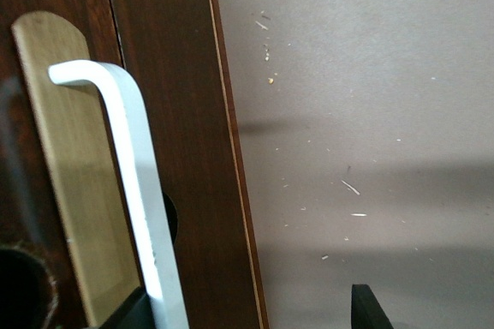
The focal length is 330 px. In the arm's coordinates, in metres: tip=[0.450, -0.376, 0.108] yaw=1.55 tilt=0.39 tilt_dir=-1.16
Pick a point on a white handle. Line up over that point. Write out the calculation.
White handle: pixel (121, 92)
Where the gripper would land: (314, 213)
Gap right in the image ~ -0.036 m
Gap up in the image ~ 0.100 m
Image right, in the arm's axes = (cos(yaw), sin(yaw)) = (cos(1.55), sin(1.55)) = (0.021, 1.000)
Image up, in the arm's axes = (-sin(yaw), cos(yaw)) = (-1.000, 0.021)
Move = gap right * image right + gap up * image up = -0.036 * (0.021, 1.000) + 0.100 * (-1.000, 0.021) = (-0.101, -0.034) m
Target = tip + move = (0.450, -0.376) + (-0.101, -0.034) = (0.349, -0.410) m
Distance to move = sqrt((-0.101)**2 + (-0.034)**2) = 0.107 m
Lined up already (within 0.02 m)? 0.107 >= 0.02, so no
